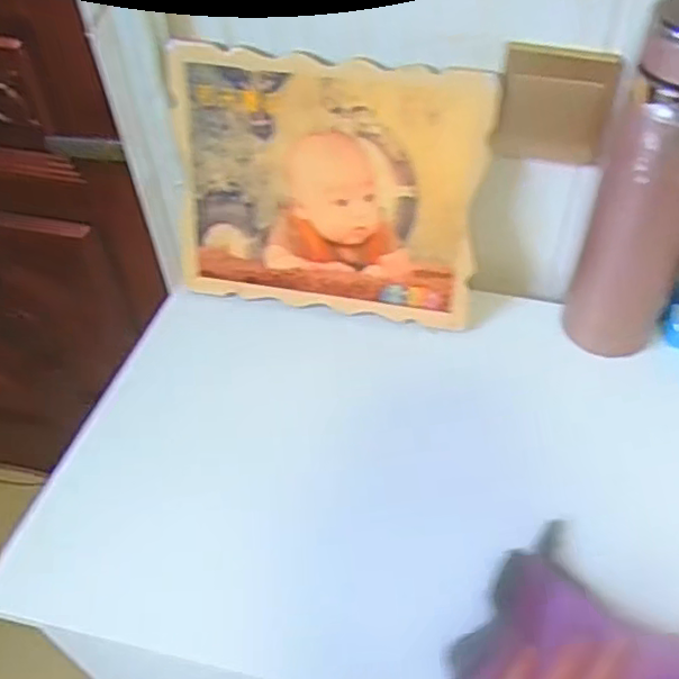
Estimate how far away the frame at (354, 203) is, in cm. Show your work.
Edges: (173, 121), (496, 121)
True span ≈ 27.6 cm
Span in pixels = 496 - 173 = 323 px
Focal length ≈ 680 px
Depth = focal length * true span / span in pixels = 680 * 27.6 / 323 = 58.1 cm
